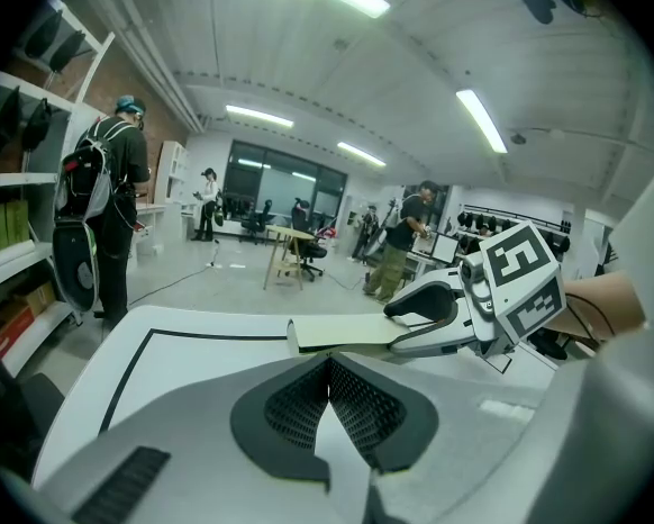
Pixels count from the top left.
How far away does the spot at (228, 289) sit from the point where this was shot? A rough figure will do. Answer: 1.7 m
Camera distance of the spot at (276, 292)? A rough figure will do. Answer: 1.9 m
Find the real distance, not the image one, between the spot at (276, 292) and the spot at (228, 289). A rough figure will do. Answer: 0.5 m
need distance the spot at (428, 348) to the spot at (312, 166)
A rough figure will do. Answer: 5.2 m
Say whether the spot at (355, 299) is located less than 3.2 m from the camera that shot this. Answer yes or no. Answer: yes
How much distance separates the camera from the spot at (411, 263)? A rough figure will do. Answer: 3.2 m
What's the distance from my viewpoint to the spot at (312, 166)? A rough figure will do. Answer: 4.5 m
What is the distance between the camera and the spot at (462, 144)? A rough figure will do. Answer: 2.1 m
